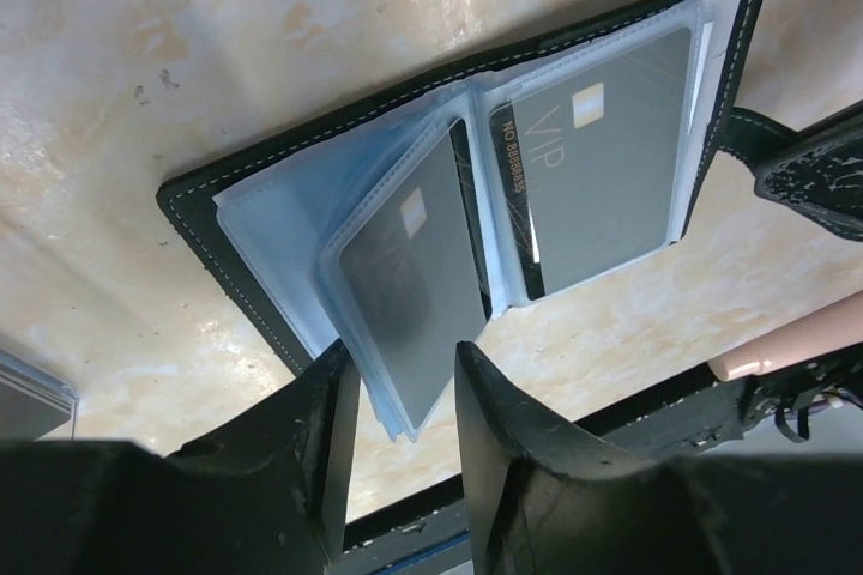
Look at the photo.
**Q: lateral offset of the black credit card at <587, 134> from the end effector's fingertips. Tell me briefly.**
That's 5.0 cm to the right.

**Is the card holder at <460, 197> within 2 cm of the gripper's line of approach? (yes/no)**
No.

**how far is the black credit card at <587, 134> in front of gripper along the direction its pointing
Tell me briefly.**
4.0 cm more.

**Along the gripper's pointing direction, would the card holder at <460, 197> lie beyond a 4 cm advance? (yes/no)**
No.

